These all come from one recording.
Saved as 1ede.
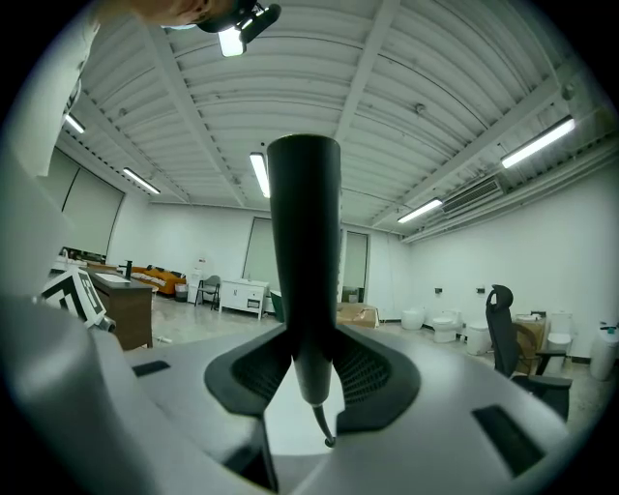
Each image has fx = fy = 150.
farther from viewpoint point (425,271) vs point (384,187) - point (425,271)
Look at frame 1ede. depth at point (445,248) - 2.91 meters
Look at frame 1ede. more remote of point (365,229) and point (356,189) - point (365,229)
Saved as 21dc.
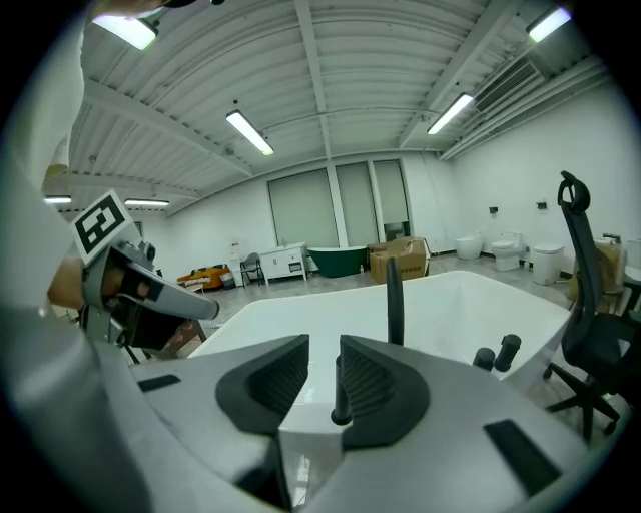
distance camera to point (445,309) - 0.78 meters
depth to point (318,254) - 3.16 meters
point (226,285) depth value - 3.51 meters
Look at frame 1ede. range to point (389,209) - 3.18 meters
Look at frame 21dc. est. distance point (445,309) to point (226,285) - 4.27 meters
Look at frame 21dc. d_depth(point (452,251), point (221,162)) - 0.65 meters
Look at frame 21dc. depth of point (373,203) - 3.48 meters
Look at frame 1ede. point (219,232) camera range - 3.62 meters
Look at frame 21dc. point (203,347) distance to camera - 0.49 meters
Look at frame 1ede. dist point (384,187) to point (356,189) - 0.56 meters
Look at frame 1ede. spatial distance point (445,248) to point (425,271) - 0.86 meters
